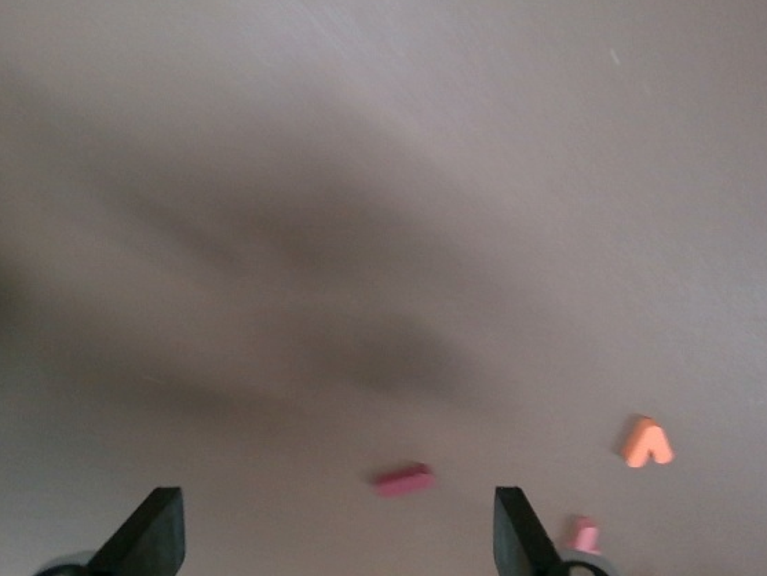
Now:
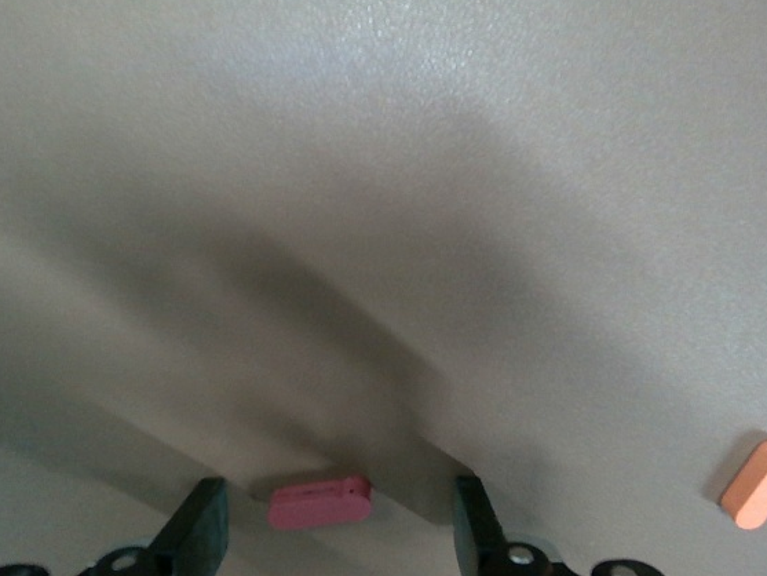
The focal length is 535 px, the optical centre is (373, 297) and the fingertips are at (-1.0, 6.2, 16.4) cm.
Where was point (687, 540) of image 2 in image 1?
[606, 477]
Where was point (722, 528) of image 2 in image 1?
[623, 468]
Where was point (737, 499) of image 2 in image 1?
[628, 451]
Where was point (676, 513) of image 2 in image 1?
[597, 463]
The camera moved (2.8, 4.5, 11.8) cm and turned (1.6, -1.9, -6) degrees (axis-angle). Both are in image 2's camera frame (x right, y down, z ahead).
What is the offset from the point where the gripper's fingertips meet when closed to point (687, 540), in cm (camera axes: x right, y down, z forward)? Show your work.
Match in image 1: (606, 477)
Lens distortion: small
Corrected for the turn = (606, 477) rotated by (-1.6, 1.9, 6) degrees = (608, 522)
Shift in x = 608 - 687 = -79 px
Pixels from centre = 608 - 373 = 235 px
Depth = (focal length * move right - pixels from centre * move ahead) / shift = (535 * 2.8 - 235 * 11.8) / (-79) = (1498 - 2773) / (-79) = -1275 / (-79) = 16.1 cm
Right of the camera ~ 9.6 cm
Down from the camera ~ 7.4 cm
From the fingertips = (right, down, depth) - fingertips = (9.6, 7.4, 16.1) - (-1.0, 6.2, 16.4) = (10.6, 1.2, -0.3) cm
Would closing now pinch that exact spot? no
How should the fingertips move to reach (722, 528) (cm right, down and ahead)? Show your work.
Match in image 1: (623, 468)
Lens distortion: small
Corrected for the turn = (623, 468) rotated by (-1.6, 1.9, 6) degrees = (627, 514)
Shift in x = 627 - 722 = -95 px
Pixels from centre = 627 - 373 = 254 px
Depth = (focal length * move right - pixels from centre * move ahead) / shift = (535 * 2.8 - 254 * 11.8) / (-95) = (1498 - 2997.2) / (-95) = -1499.2 / (-95) = 15.8 cm
Right of the camera = (x - centre x) * depth / focal length = (722 - 373) * 15.8 / 535 = 10.3 cm
Down from the camera = (y - centre y) * depth / focal length = (528 - 297) * 15.8 / 535 = 6.8 cm
From the fingertips = (right, down, depth) - fingertips = (10.3, 6.8, 15.8) - (-1.0, 6.2, 16.4) = (11.3, 0.6, -0.6) cm
Would closing now pinch that exact spot? no
